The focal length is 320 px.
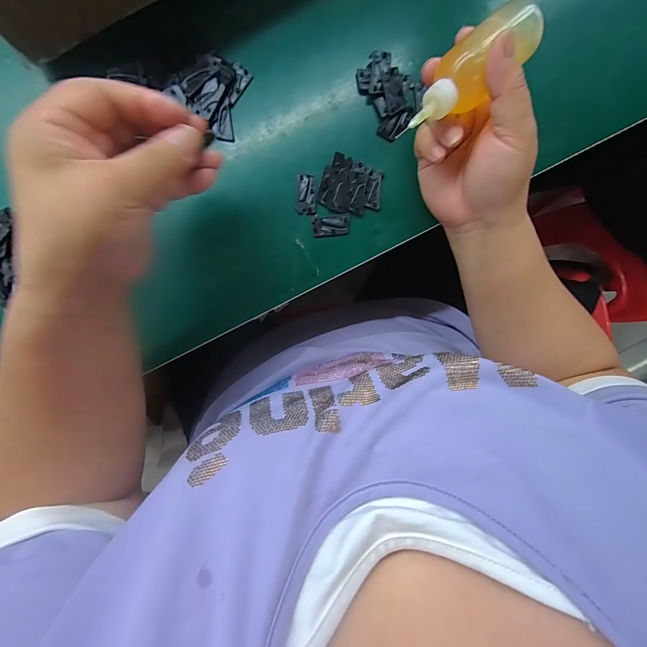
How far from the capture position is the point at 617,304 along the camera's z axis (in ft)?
2.325

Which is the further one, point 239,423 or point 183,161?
point 239,423

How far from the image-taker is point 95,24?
0.242 metres

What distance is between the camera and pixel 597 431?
7.57 inches

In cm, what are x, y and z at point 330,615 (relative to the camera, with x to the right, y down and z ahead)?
(0.3, 13.1, 14.6)

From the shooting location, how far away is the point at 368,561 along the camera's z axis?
6.48 inches

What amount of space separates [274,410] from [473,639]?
158mm

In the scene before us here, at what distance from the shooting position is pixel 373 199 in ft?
0.954

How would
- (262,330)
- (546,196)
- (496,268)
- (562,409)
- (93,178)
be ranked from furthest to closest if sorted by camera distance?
(546,196)
(262,330)
(496,268)
(562,409)
(93,178)

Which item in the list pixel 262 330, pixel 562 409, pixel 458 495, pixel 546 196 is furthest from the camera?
pixel 546 196

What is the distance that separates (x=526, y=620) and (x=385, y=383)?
0.445ft

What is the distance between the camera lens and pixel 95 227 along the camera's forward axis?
6.37 inches

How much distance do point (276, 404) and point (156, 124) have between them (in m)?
0.196

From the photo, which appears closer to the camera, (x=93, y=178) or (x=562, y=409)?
(x=93, y=178)

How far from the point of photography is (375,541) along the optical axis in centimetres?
16.8

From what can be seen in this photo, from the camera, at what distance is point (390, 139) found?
0.287 m

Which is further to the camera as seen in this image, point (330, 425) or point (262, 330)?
point (262, 330)

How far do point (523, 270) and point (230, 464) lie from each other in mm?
272

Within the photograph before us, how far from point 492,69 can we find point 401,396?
8.42 inches

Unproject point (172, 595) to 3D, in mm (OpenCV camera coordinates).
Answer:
(-70, 125, 149)

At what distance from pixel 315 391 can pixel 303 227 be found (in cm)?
14.5

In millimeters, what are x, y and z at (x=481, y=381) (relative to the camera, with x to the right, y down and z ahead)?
(106, 39, 217)

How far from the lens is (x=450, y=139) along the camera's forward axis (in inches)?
8.96
